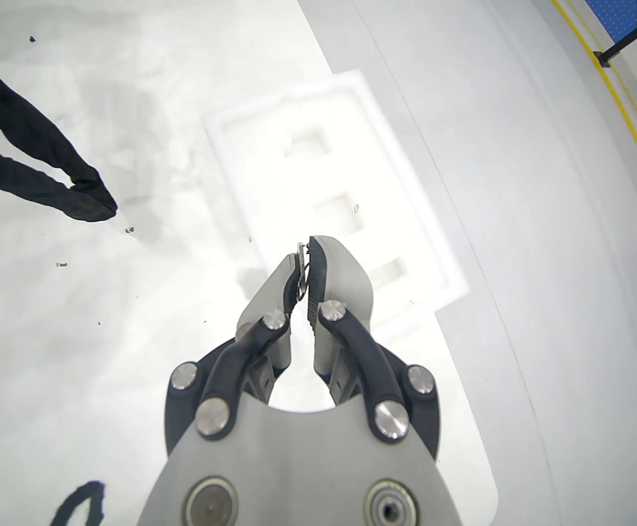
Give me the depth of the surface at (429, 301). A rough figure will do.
270 mm.

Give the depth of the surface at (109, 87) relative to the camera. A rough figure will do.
276 mm.

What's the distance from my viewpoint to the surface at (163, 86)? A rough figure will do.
286 mm.

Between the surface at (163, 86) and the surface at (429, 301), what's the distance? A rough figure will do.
422 mm.

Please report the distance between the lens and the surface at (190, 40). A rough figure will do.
300 mm.

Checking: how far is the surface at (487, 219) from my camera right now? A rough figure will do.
1093 mm.

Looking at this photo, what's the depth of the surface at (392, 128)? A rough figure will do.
1093 mm.

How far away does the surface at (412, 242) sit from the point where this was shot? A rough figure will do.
275 mm.

